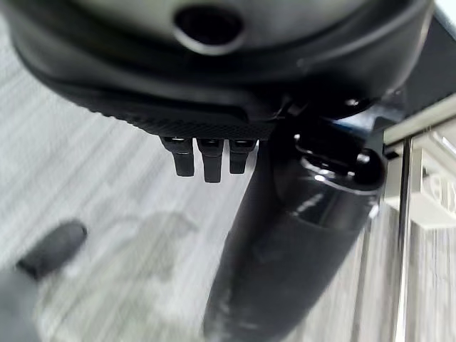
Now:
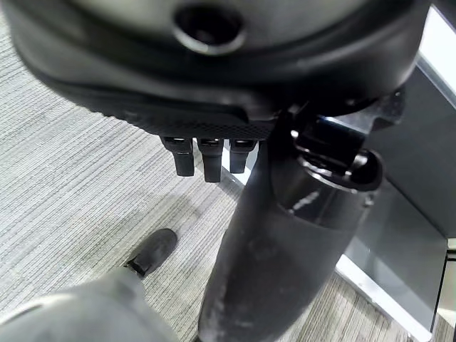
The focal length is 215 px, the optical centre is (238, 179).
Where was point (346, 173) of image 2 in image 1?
on the gripper
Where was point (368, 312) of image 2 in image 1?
hidden
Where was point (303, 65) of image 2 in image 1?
on the gripper
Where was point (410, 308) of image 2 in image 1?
hidden
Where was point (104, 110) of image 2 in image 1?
on the gripper
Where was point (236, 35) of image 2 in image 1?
on the gripper
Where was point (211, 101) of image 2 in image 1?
on the gripper
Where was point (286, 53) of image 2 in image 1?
on the gripper
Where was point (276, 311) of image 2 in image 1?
on the gripper
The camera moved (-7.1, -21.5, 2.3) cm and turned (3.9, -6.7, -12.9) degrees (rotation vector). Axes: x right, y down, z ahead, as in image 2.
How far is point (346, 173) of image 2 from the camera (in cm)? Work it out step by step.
In image 1: it moves with the camera, so can't triangulate
Estimated depth ≈ 5.8 cm
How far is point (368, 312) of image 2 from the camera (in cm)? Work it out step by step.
In image 1: hidden, so can't triangulate
Estimated depth ≈ 66.1 cm
